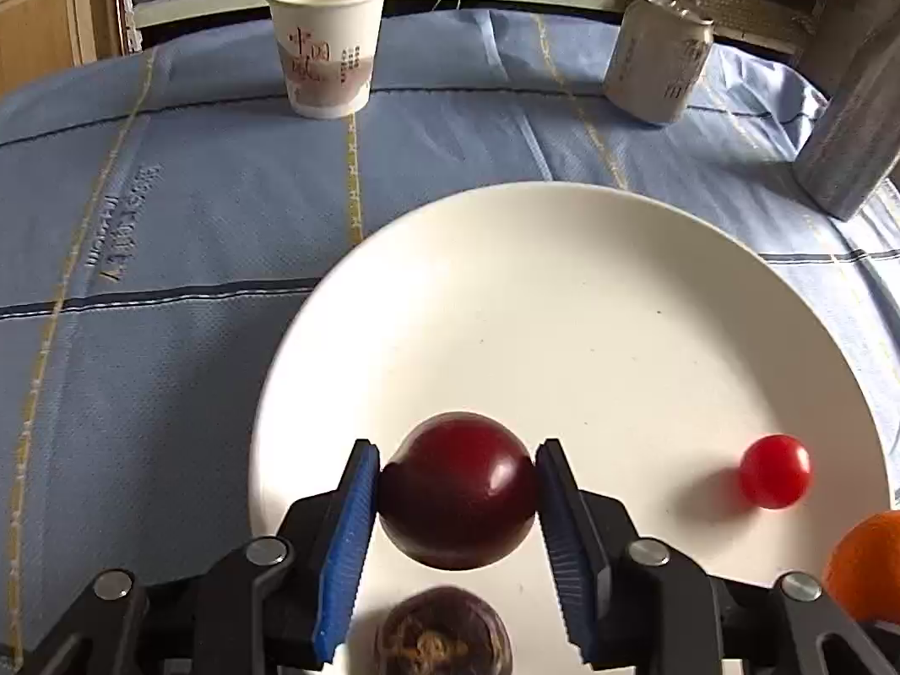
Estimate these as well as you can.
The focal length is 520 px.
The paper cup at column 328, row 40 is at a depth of 9.8 in.
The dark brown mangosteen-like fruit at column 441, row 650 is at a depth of 4.8 in.
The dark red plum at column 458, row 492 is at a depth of 4.2 in.
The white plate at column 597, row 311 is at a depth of 8.9 in.
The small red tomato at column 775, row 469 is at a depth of 6.5 in.
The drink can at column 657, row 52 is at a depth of 11.5 in.
